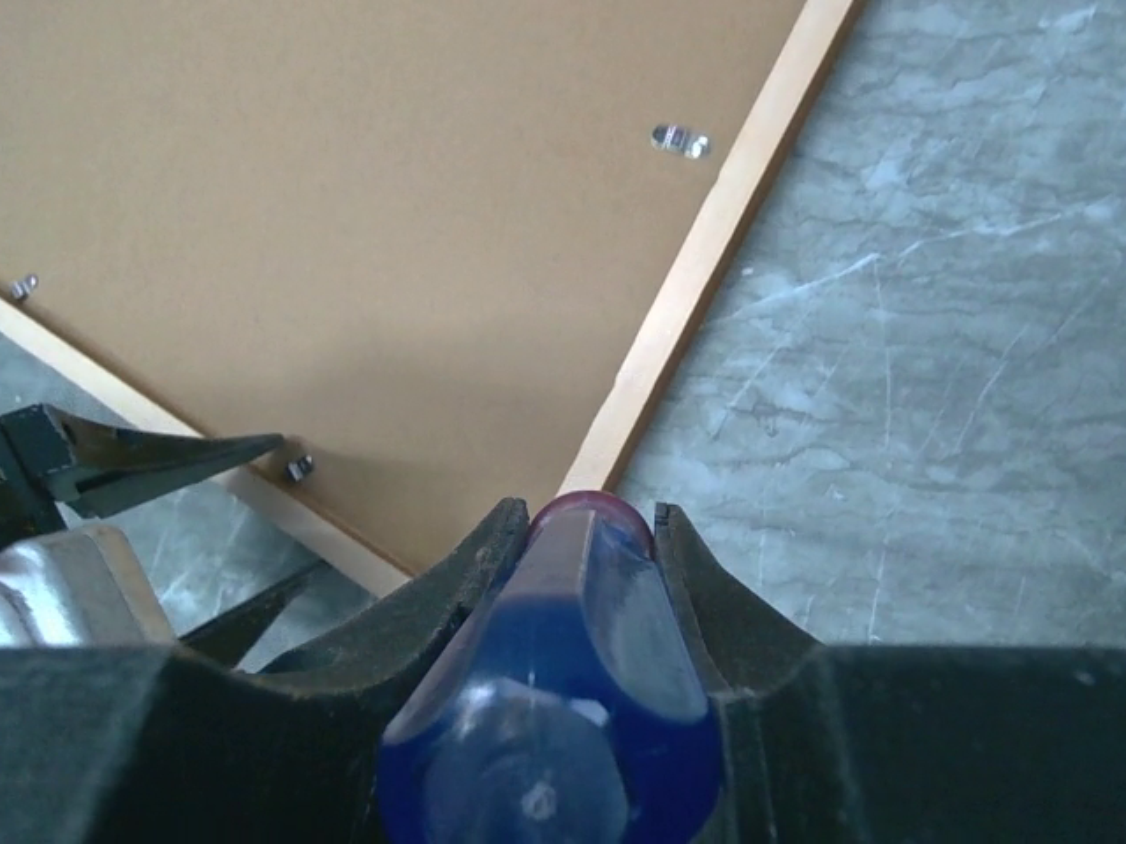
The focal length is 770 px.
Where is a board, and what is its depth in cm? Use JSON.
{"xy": [345, 210], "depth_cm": 32.6}
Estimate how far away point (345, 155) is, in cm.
32.6
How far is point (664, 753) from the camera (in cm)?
6.1
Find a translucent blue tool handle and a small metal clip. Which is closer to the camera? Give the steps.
Translucent blue tool handle: at (553, 737), depth ≈ 6.2 cm
Small metal clip: at (676, 139), depth ≈ 28.6 cm
Compare the depths: 6.2 < 28.6
Closer: translucent blue tool handle
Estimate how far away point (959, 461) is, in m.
0.266
